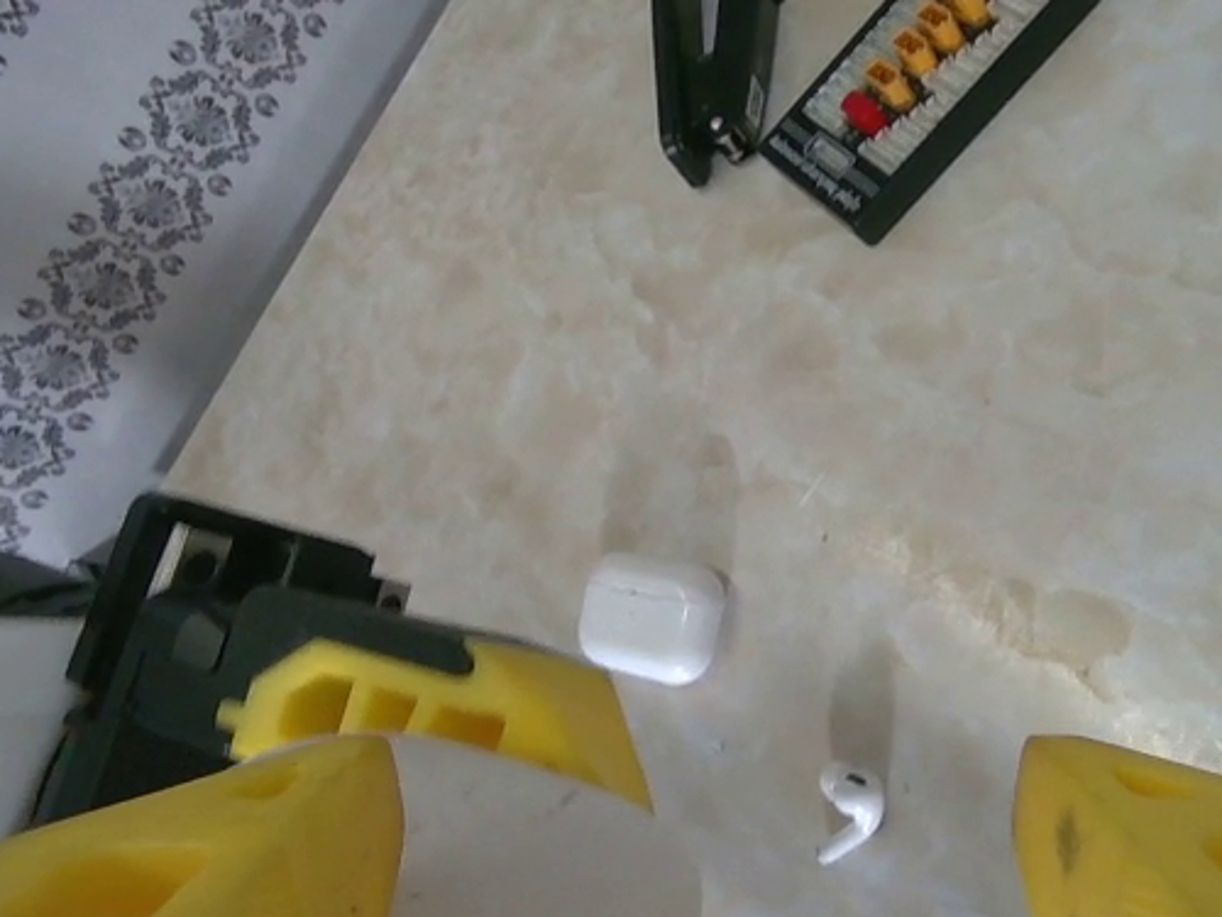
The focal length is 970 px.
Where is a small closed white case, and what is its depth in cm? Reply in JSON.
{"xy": [653, 619], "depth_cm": 35.2}
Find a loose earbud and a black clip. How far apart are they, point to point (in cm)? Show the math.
Loose earbud: pixel (851, 808), depth ~ 30.0 cm
Black clip: pixel (722, 20), depth ~ 42.2 cm
Offset across the image ~ 30.0 cm
Depth offset = 42.2 - 30.0 = 12.2 cm
Straight-line distance = sqrt(offset across the image**2 + depth offset**2) = sqrt(30.0**2 + 12.2**2) = 32.4 cm
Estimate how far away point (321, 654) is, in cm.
14.3
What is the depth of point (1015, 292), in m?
0.34
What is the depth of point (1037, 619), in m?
0.30
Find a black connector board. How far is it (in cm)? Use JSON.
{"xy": [947, 45], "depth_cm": 36.3}
